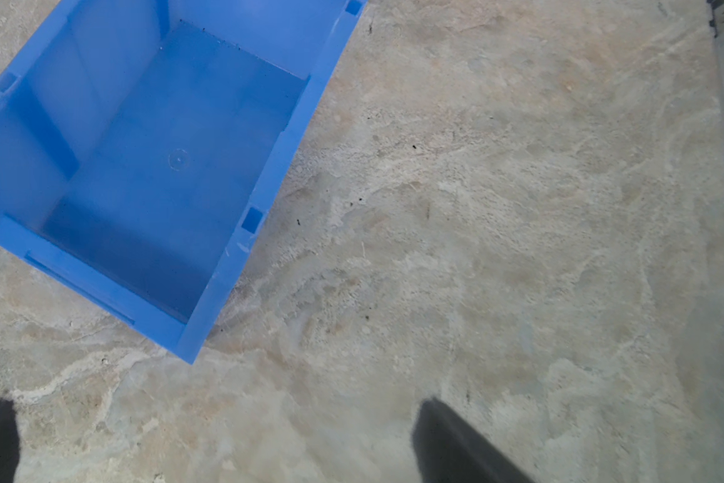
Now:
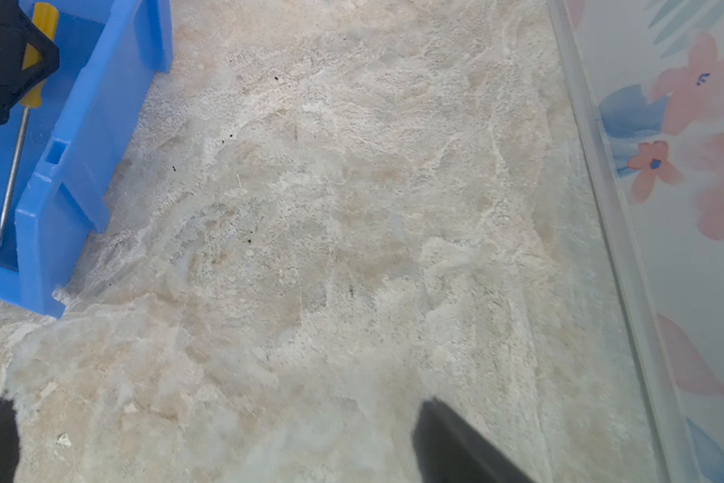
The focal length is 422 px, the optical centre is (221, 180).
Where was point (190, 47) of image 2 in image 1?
[328, 95]
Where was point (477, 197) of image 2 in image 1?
[616, 325]
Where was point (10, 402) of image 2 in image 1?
[113, 428]
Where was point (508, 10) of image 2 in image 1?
[677, 121]
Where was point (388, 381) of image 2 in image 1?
out of view
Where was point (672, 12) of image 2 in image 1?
out of view
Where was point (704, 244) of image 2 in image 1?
out of view
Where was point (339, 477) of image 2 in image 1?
out of view
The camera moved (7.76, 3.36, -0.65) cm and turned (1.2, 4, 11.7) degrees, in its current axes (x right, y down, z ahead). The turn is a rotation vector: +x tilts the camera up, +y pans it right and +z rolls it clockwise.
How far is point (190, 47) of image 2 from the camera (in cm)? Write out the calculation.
In image 1: (328, 95)
Lens distortion: small, but non-square pixels can throw off triangulation
Depth ≈ 36.6 cm
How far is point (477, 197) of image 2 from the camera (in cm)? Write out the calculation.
In image 1: (616, 325)
Lens distortion: small, but non-square pixels can throw off triangulation
Depth ≈ 32.3 cm
